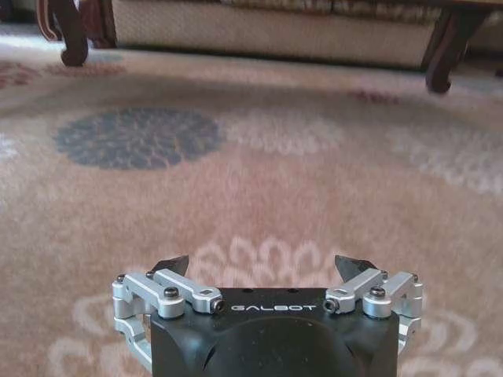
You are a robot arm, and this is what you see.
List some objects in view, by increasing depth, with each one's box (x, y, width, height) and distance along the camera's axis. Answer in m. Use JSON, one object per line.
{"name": "dark wooden table", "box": [37, 0, 466, 93], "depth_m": 1.112}
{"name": "beige upholstered sofa", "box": [79, 0, 363, 68], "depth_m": 1.520}

